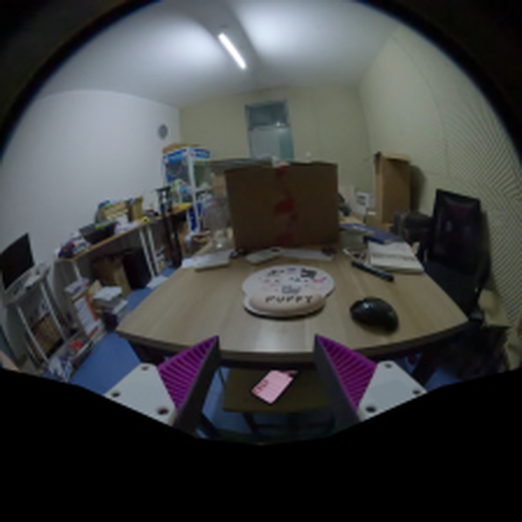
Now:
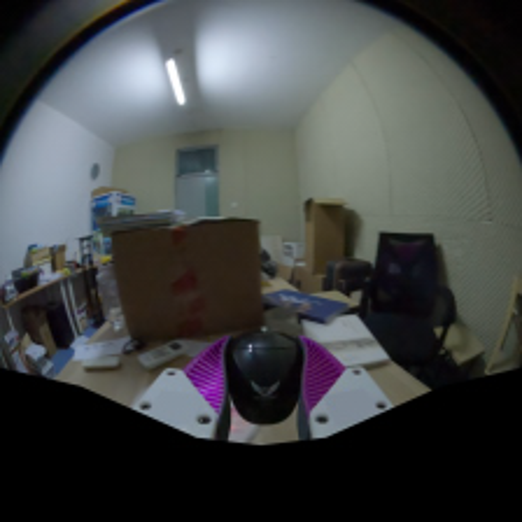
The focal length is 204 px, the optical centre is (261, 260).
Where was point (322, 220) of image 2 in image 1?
[390, 173]
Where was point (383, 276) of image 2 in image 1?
[439, 231]
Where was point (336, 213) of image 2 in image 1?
[403, 168]
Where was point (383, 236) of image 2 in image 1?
[439, 193]
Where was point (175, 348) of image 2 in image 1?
[275, 251]
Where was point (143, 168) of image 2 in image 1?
[213, 124]
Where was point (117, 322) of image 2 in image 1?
[220, 241]
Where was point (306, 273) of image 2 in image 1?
[376, 221]
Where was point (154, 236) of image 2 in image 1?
[262, 173]
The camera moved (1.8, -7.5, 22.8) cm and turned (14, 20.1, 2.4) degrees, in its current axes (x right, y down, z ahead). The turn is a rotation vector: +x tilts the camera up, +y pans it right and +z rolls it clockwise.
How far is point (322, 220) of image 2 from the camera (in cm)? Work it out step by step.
Match in image 1: (390, 173)
Lens distortion: too large to triangulate
Depth by eye ~ 211.8 cm
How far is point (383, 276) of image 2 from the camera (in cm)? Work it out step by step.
Match in image 1: (439, 231)
Lens distortion: too large to triangulate
Depth by eye ~ 121.1 cm
